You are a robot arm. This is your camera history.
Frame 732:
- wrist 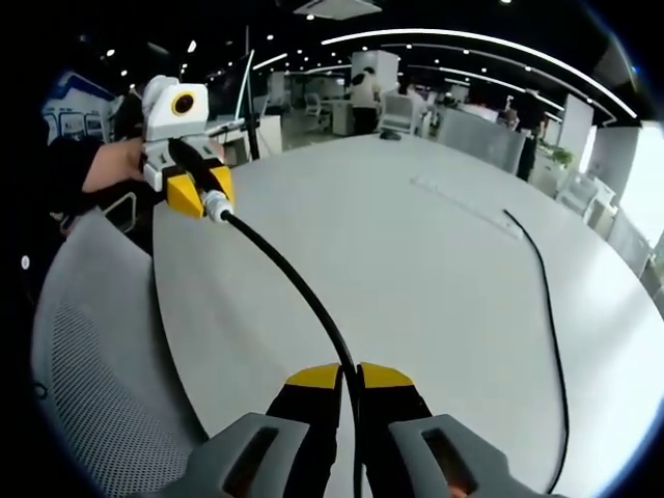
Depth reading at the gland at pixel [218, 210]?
14.6 cm
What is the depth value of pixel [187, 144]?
17.5 cm
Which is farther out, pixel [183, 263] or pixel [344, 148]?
pixel [344, 148]
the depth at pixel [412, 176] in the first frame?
53.6 cm
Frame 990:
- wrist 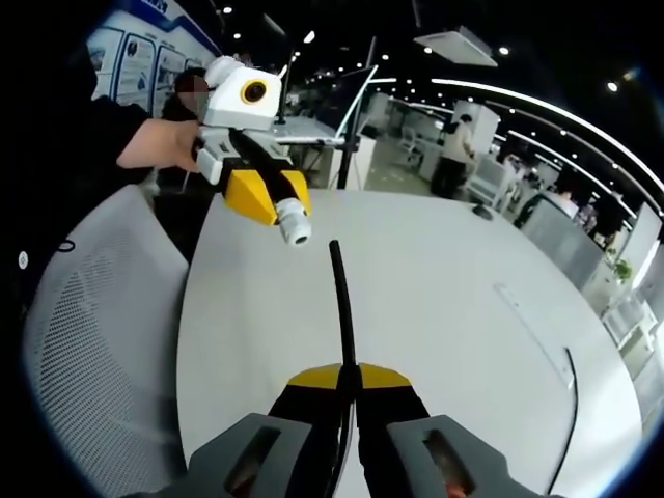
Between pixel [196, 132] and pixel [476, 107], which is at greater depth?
pixel [476, 107]
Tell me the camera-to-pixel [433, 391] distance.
21.1 cm
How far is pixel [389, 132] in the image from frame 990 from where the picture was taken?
482.4 cm
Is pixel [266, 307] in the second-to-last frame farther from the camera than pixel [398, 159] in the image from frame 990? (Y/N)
N
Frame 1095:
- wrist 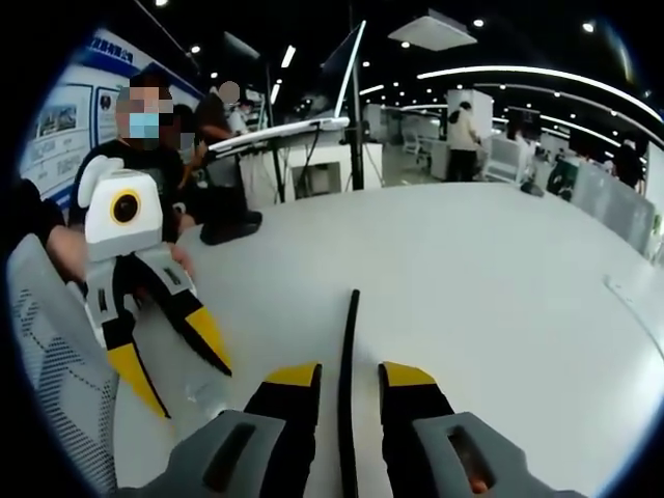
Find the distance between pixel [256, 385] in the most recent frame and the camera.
11.2 cm
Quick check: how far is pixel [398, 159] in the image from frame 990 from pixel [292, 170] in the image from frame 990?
489.1 cm
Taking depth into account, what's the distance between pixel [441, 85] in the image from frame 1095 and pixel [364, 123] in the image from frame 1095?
592.1 cm
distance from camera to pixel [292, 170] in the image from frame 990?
17.6 cm
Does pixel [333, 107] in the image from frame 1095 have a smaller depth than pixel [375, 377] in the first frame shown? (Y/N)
N
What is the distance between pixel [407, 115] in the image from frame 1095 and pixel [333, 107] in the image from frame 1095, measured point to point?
535.8 cm
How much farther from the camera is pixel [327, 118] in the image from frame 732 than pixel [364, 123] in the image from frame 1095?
350.8 cm
